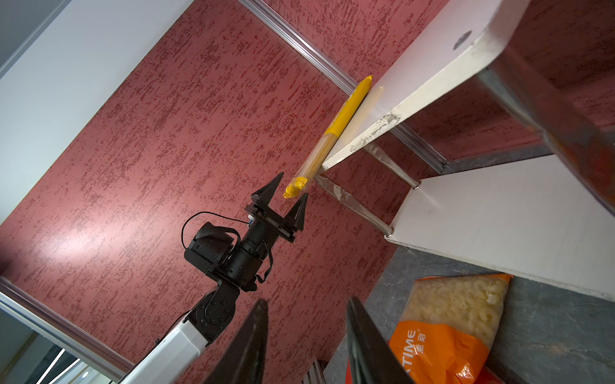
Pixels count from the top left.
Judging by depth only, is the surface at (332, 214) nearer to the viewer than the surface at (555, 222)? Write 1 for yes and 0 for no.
0
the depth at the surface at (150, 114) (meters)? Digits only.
0.641
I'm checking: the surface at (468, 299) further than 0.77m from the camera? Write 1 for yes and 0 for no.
0
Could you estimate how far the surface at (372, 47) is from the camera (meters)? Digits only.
0.557
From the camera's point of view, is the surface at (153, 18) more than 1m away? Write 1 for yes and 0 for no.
0
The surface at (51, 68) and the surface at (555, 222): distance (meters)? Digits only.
1.172
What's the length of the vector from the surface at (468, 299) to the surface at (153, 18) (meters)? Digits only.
1.028
